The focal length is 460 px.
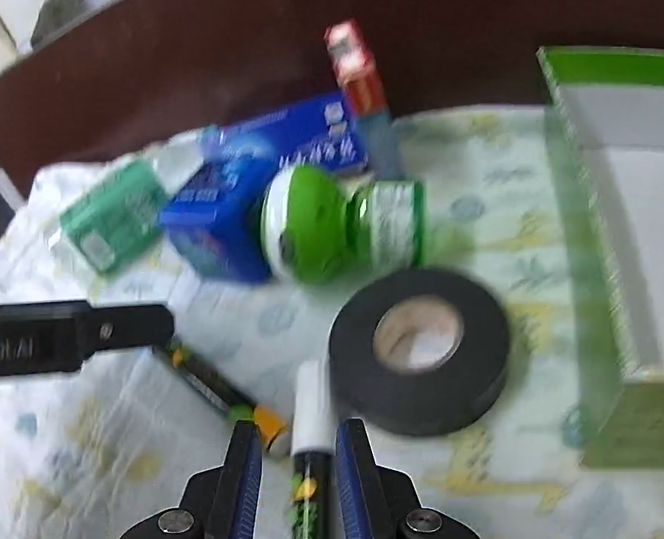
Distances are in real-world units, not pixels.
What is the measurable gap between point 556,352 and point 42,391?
278 mm

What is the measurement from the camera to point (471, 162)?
26.4 cm

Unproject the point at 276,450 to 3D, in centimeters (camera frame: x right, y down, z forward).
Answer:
(-2.1, 7.0, 16.9)

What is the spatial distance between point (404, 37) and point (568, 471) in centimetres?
24.6

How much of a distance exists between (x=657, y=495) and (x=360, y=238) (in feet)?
0.516

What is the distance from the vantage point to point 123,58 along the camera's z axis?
31.4cm

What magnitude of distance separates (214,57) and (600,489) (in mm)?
334

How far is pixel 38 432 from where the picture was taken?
21.1 cm

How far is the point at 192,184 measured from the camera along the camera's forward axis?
0.238 meters

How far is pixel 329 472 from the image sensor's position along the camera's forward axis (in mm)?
148

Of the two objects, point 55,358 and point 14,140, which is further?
point 14,140

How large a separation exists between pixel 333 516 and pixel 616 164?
236 millimetres

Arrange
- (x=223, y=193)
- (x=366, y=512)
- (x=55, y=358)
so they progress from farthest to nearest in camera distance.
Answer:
(x=223, y=193) → (x=55, y=358) → (x=366, y=512)

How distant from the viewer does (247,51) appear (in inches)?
11.41

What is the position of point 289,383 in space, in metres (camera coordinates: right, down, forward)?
(-0.018, 0.049, 0.193)

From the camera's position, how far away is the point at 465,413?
5.84 inches

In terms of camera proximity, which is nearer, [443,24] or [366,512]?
[366,512]

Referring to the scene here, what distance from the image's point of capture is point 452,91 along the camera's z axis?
0.893ft

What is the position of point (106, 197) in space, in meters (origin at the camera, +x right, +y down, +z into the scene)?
(-0.148, -0.051, 0.278)

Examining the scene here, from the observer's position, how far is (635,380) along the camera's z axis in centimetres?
8.6

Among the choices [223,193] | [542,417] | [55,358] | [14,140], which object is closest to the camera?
[55,358]

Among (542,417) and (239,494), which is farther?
(542,417)

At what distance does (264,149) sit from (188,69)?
10.0cm
